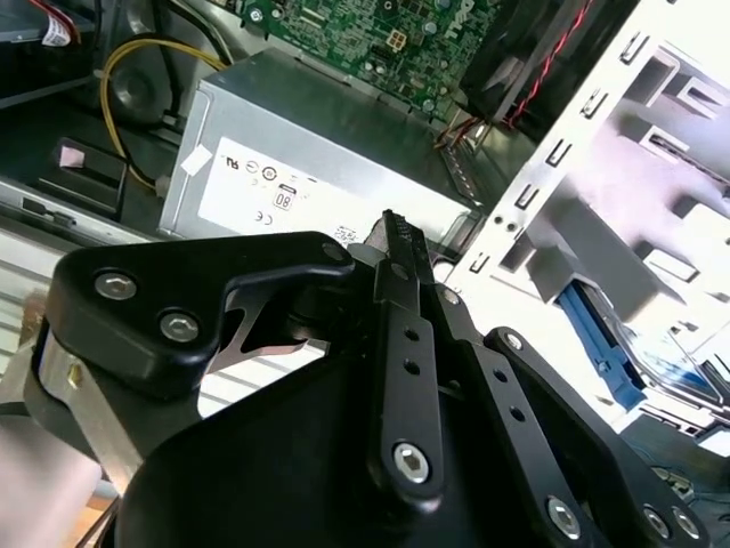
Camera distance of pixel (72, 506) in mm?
Around 390mm
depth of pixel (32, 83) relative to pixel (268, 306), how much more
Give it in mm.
Around 158mm
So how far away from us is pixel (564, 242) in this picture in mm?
Around 390mm
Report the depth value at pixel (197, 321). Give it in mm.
Around 76mm
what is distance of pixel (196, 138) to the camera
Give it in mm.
Around 199mm
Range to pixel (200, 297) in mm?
Around 81mm
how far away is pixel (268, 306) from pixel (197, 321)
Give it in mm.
Around 30mm
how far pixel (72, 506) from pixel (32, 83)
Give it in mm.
Around 345mm
